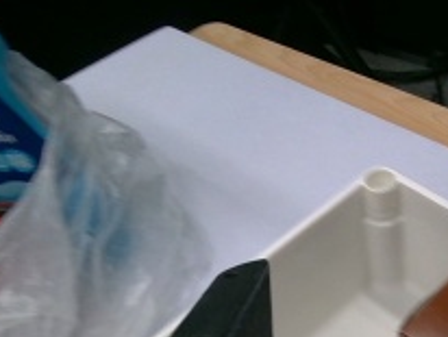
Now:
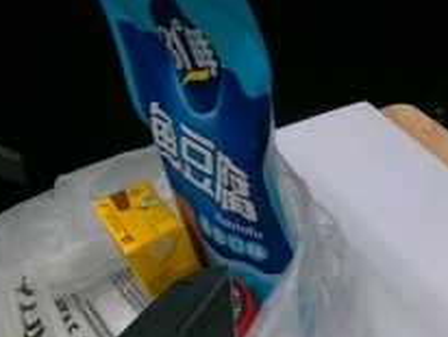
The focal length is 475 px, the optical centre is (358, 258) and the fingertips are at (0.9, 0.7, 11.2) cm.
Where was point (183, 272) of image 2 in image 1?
out of view
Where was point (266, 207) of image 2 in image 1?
out of view
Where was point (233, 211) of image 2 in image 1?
out of view
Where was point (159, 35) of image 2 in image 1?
out of view
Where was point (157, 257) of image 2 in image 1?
out of view
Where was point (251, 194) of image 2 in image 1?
out of view
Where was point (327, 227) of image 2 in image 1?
[118, 134]
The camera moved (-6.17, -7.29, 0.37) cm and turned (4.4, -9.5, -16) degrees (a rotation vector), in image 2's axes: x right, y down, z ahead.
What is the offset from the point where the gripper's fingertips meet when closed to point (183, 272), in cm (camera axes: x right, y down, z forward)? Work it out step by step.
Same point in image 1: out of view, so can't triangulate
Depth ≈ 32.3 cm
Right of the camera = (x - centre x) × depth / focal length = (183 - 358) × 32.3 / 475 = -11.9 cm
Down from the camera = (y - centre y) × depth / focal length = (272 - 258) × 32.3 / 475 = 1.0 cm
Offset = (right, down, depth) - fingertips = (-11.9, 1.0, 32.3) - (0.9, 0.7, 11.2) = (-12.8, 0.3, 21.1) cm
Would closing now pinch that exact spot? no
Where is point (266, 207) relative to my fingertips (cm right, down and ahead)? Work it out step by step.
Same point in image 1: out of view, so can't triangulate
Depth ≈ 25.6 cm
Right of the camera = (x - centre x) × depth / focal length = (266 - 358) × 25.6 / 475 = -5.0 cm
Down from the camera = (y - centre y) × depth / focal length = (207 - 258) × 25.6 / 475 = -2.7 cm
Offset = (right, down, depth) - fingertips = (-5.0, -2.7, 25.6) - (0.9, 0.7, 11.2) = (-5.9, -3.4, 14.4) cm
Would closing now pinch that exact spot? no
